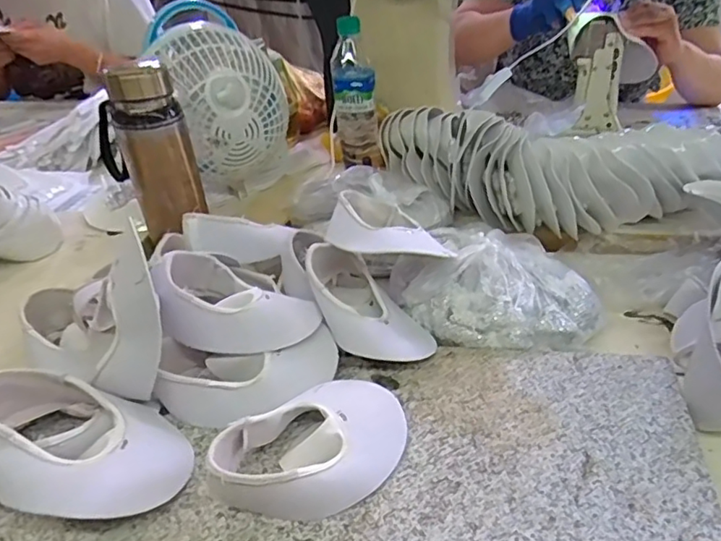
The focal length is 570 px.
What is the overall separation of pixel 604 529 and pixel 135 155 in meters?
0.628

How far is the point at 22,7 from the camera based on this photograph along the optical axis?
55.50 inches

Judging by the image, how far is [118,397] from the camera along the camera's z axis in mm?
499

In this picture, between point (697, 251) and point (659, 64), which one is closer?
point (697, 251)

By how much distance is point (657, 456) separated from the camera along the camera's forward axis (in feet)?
1.410

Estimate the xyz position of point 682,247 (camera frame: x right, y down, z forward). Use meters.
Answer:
(0.400, -0.029, 0.680)

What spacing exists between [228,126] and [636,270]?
554 mm

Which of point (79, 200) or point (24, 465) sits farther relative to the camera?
point (79, 200)

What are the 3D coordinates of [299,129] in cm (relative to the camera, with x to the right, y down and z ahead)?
(-10.4, -24.6, 106.7)

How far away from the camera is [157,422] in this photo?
0.500 meters

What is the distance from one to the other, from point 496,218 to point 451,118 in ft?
0.565

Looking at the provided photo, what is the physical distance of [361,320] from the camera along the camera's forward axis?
543 millimetres

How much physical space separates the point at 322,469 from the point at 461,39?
0.919 metres

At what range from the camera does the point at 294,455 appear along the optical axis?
1.481 ft

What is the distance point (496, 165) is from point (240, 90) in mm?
348

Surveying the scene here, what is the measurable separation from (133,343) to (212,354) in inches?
2.74

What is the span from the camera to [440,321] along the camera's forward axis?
1.917 feet

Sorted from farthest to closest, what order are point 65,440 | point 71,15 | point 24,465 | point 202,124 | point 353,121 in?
point 71,15
point 353,121
point 202,124
point 65,440
point 24,465

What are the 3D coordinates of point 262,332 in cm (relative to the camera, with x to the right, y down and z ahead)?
(-8.6, 5.7, 52.7)

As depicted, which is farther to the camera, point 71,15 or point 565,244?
point 71,15

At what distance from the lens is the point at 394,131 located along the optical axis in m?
0.851

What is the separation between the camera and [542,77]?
1.167 meters

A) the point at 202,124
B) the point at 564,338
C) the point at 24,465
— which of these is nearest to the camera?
the point at 24,465
